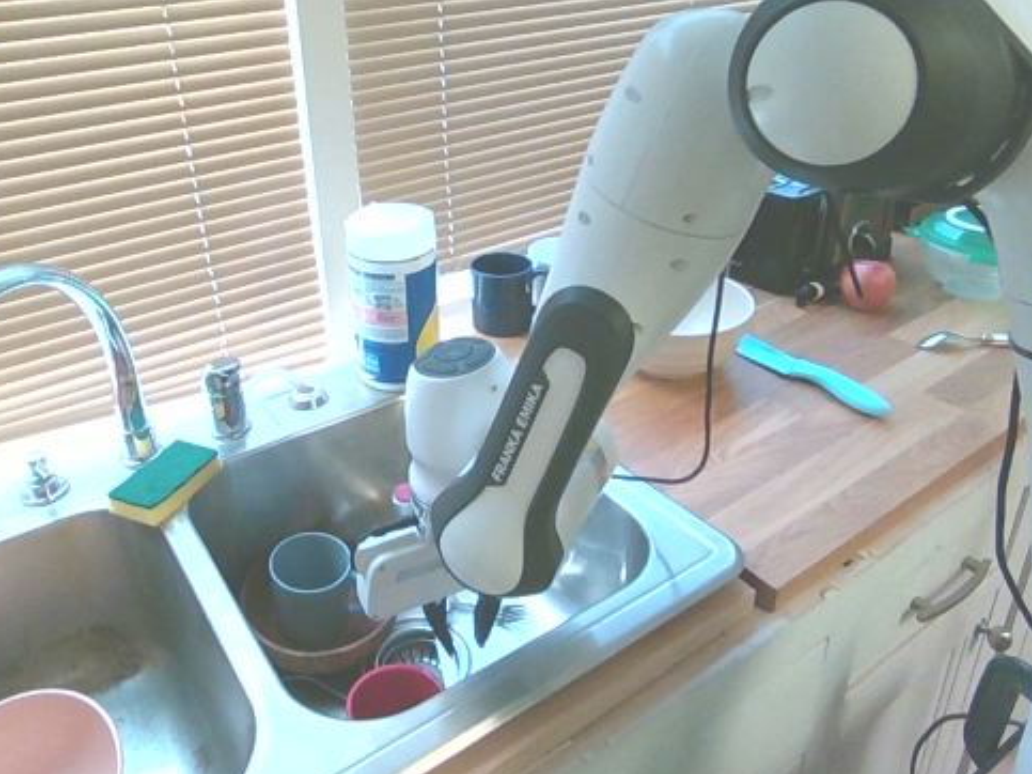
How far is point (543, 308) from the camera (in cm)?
53.6
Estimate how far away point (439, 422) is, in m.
0.672
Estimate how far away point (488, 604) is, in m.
0.811
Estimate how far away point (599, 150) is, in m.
0.521
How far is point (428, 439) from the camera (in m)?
0.683
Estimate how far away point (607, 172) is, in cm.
51.0
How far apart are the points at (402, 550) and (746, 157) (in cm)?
45.0
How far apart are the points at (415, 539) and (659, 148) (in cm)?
42.9
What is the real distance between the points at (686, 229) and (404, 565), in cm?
41.0
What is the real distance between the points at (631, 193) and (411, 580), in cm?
42.9
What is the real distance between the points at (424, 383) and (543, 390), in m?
0.161
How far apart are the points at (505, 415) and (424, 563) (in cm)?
26.3
